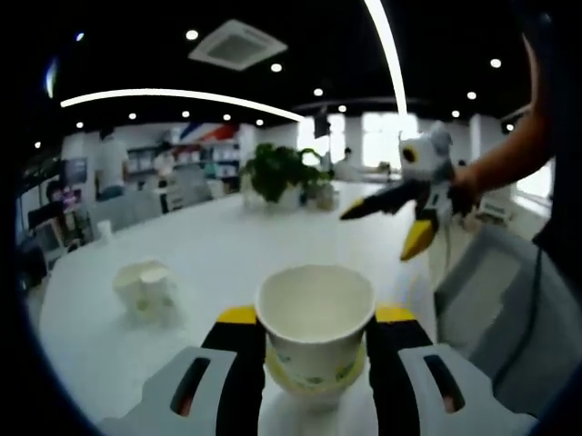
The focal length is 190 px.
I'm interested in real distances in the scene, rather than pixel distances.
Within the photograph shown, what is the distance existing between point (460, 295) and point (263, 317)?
324 millimetres

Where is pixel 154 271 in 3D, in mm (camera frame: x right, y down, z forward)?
(-237, 74, 217)

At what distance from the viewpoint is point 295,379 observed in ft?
0.281

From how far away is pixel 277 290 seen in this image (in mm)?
105

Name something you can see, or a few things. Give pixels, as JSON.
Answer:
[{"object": "white printed paper cup", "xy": [316, 330]}]

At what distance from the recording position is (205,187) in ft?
5.598

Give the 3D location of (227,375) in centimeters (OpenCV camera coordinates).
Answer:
(-3.0, 5.5, 4.9)

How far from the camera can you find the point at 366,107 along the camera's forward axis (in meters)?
4.615

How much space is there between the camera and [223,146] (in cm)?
499.8

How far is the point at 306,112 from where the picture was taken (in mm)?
5289

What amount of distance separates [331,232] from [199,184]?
5.288 ft

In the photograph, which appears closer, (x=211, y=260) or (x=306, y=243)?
(x=211, y=260)

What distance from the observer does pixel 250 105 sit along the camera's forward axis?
3.831 m

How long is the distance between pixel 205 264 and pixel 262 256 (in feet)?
0.458

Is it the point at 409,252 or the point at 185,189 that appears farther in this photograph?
the point at 185,189

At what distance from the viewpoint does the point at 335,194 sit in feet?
2.762

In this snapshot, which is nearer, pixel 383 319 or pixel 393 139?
pixel 383 319

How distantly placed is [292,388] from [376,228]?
1.894ft
